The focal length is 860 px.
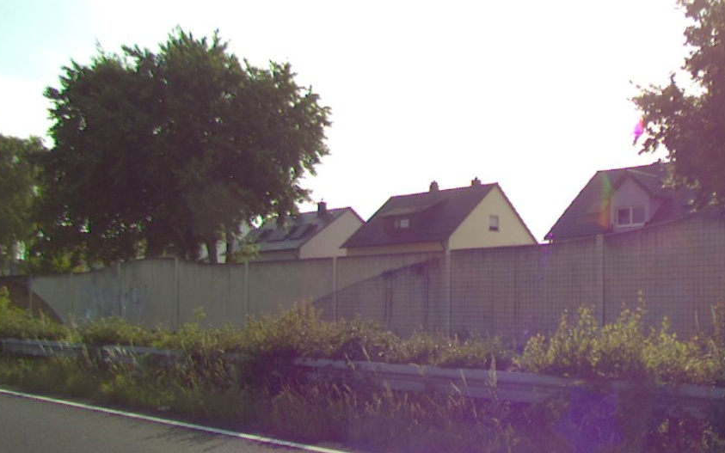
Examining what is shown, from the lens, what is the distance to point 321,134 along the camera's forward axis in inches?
1971

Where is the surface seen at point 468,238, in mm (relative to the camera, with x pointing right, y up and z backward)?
(7323, -795, -59089)

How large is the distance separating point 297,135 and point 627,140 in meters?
26.9

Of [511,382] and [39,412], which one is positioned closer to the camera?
[511,382]

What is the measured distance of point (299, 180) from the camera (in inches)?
2019

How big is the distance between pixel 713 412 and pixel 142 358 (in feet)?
34.2

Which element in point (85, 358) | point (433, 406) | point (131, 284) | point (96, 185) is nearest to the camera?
point (433, 406)

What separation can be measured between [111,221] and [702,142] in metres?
42.1

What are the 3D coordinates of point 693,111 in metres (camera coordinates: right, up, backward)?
(9.12, 3.15, -22.78)

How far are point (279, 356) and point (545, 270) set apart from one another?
545 inches

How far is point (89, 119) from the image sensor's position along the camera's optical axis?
1905 inches

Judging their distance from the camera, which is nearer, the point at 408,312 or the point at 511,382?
the point at 511,382

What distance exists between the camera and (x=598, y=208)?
49595 millimetres

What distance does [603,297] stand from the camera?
22.3m

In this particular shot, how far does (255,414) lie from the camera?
35.7 feet

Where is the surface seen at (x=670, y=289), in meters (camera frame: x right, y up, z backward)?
(7.74, -1.51, -20.65)

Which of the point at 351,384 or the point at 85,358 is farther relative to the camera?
the point at 85,358

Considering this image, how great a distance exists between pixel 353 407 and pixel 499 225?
51837mm

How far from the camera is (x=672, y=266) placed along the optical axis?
2068cm

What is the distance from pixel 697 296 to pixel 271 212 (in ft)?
104

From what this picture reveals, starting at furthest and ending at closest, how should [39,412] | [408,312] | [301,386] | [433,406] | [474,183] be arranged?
[474,183], [408,312], [39,412], [301,386], [433,406]

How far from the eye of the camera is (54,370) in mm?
16392

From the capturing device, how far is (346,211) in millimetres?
74373
